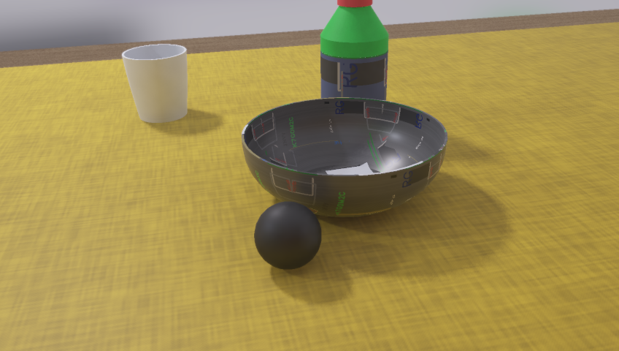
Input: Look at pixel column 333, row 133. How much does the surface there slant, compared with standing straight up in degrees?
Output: ~37 deg
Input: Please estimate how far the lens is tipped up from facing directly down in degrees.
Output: ~63 deg
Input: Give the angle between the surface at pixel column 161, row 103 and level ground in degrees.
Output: ~83 deg
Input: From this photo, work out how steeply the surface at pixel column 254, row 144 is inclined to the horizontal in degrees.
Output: ~73 deg
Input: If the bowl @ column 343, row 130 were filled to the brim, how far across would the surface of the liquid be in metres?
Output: ~0.140 m
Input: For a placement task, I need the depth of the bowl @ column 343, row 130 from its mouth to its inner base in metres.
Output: ~0.046 m
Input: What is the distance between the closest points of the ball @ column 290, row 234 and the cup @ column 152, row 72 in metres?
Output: ~0.250 m
